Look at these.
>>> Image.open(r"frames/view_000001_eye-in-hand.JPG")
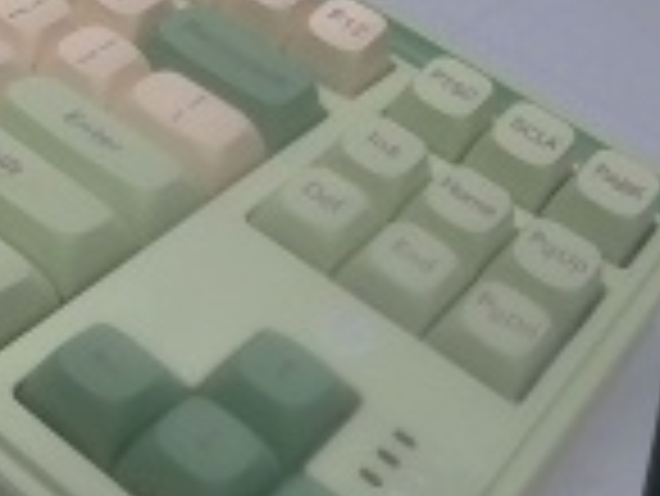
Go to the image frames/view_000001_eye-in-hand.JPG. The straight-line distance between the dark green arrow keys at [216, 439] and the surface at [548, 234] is 7.9 cm.
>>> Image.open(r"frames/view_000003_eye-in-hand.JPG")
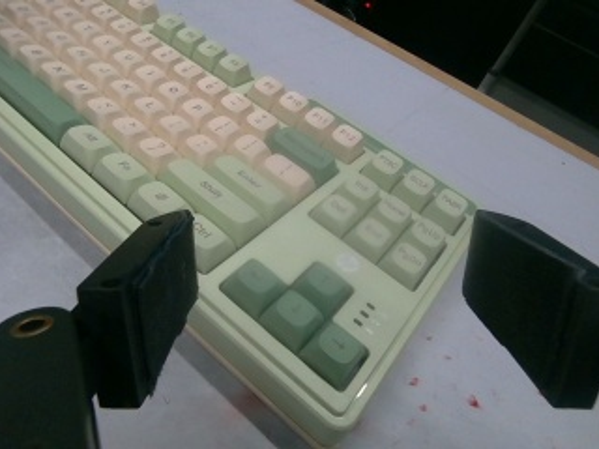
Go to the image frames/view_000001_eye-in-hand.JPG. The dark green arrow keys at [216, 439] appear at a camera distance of 13.5 cm.
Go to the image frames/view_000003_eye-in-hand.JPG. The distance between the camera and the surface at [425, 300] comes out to 17.0 cm.
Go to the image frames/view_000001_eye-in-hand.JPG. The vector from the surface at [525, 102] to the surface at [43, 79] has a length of 9.6 cm.
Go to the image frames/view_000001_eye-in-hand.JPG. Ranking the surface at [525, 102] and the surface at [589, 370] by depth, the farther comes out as the surface at [525, 102].
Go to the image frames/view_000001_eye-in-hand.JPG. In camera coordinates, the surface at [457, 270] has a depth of 17.5 cm.
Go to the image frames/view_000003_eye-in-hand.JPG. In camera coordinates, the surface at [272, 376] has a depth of 13.6 cm.
